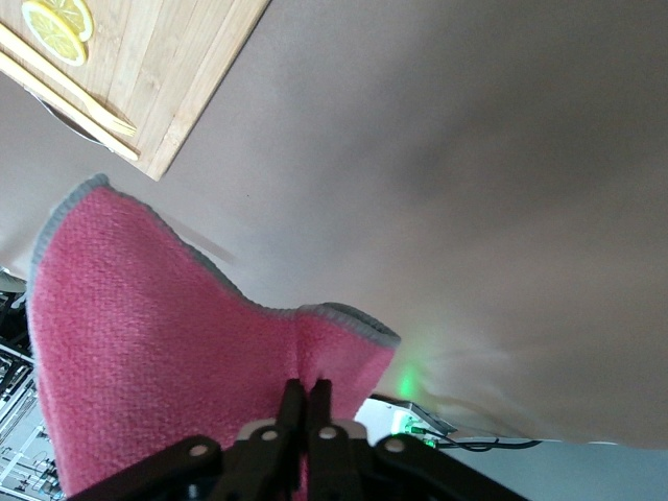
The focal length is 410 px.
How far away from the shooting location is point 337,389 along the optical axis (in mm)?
159

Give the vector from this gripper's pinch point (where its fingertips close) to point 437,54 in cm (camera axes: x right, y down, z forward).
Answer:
(8.4, -20.2, 12.6)

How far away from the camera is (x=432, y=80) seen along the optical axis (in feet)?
1.00

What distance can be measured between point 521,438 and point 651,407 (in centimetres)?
32.6

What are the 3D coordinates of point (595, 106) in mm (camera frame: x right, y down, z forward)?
(181, -102, 280)

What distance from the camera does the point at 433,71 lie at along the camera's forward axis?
0.30 m

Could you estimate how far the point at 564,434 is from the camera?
742mm

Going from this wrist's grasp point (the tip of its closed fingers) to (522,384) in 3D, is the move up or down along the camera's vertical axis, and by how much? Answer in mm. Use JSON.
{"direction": "down", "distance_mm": 152}

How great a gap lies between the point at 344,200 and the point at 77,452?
13.63 inches

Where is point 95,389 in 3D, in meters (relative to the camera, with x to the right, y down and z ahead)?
(-0.086, 0.049, 0.143)

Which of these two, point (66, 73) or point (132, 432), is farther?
point (66, 73)

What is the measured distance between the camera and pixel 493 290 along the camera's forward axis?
478 mm

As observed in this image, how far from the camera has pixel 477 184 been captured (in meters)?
0.37

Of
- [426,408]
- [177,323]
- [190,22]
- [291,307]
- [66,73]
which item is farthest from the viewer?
[426,408]

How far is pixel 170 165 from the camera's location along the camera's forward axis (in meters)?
0.50

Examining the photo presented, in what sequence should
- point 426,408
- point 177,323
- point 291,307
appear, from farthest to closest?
point 426,408
point 291,307
point 177,323

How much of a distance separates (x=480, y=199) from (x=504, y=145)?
0.210 feet

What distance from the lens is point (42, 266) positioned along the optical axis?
157 mm

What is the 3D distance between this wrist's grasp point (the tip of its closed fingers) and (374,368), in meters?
0.03

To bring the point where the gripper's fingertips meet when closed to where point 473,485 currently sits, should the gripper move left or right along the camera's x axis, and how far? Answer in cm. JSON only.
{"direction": "right", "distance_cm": 4.2}

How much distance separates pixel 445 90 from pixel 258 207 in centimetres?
27.8

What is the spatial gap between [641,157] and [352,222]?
273 mm

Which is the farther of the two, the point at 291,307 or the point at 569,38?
the point at 291,307

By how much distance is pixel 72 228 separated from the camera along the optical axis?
162 mm

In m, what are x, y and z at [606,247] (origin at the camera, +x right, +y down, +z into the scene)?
(0.251, -0.004, 0.372)

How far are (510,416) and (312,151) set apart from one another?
2.140 ft
